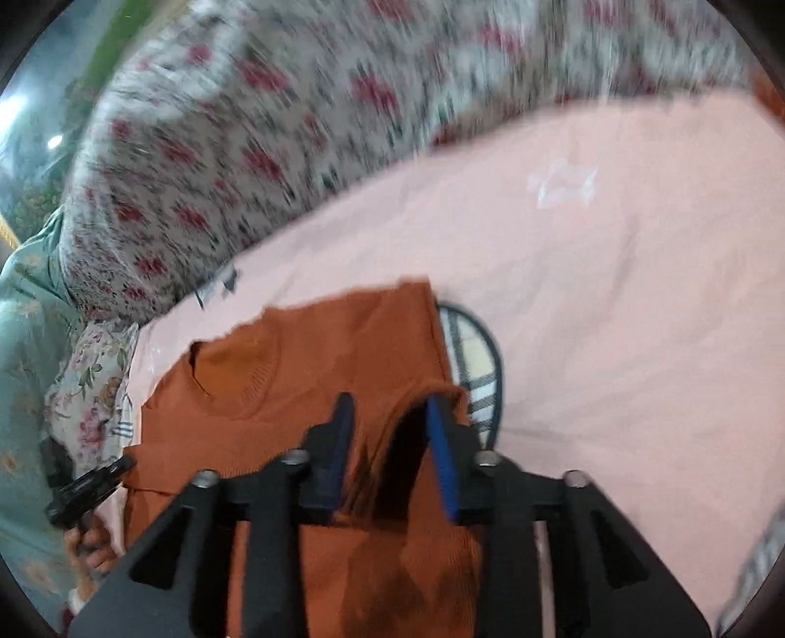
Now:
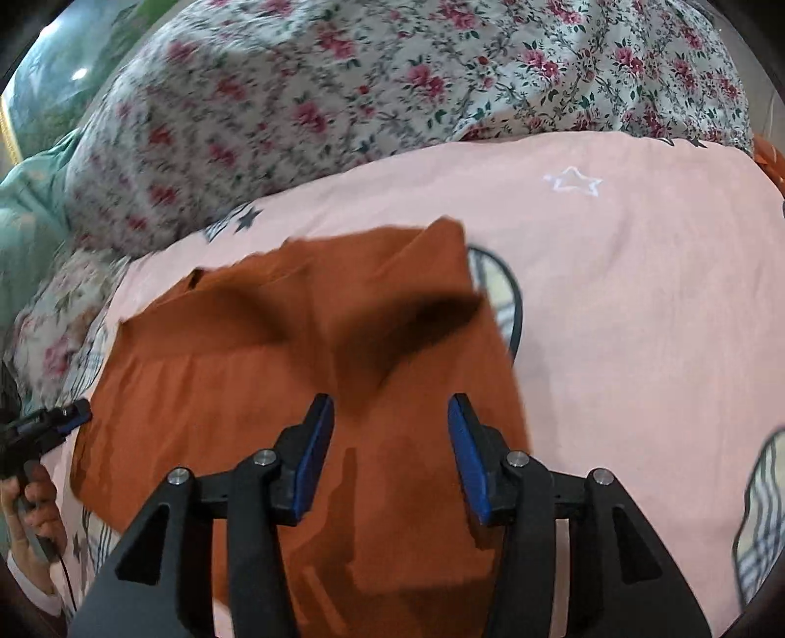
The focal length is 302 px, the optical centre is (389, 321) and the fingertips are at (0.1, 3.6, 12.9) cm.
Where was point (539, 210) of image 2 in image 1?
[524, 232]
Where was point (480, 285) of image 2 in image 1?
[456, 356]
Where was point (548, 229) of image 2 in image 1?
[536, 259]
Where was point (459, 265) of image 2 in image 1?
[428, 336]
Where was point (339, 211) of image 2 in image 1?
[312, 265]
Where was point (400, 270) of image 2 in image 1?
[369, 345]
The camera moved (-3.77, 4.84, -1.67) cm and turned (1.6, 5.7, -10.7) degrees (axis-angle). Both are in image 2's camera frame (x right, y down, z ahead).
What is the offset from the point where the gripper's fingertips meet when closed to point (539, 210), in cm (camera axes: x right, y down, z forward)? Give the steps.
In image 1: (524, 232)
Lens distortion: too large to triangulate
Depth by eye ≈ 20.0 cm
Right of the camera ≈ 11.5 cm
Down from the camera ≈ -8.6 cm
Offset = (right, down, depth) − fingertips = (11.5, -8.6, 20.0) − (0.1, 3.6, 12.9) = (11.4, -12.2, 7.1) cm
Would closing now pinch that exact spot? no
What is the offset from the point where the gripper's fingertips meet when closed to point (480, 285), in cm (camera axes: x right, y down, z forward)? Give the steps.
In image 1: (456, 356)
Lens distortion: small
Without the rotation = (456, 356) rotated by (-1.6, -5.7, 10.7) degrees = (417, 373)
Disparity in y = 373 − 285 = 88 px
Pixels from centre = 373 − 321 = 52 px
Depth = (focal length × move down − pixels from centre × move ahead) ÷ disparity = (302 × 4.84 − 52 × (-1.67)) ÷ 88 = (1461.68 − (-86.84)) ÷ 88 = 1548.52 ÷ 88 = 17.6 cm
Right of the camera ≈ 5.5 cm
Down from the camera ≈ -2.2 cm
Offset = (right, down, depth) − fingertips = (5.5, -2.2, 17.6) − (0.1, 3.6, 12.9) = (5.4, -5.8, 4.7) cm
Would closing now pinch that exact spot? no
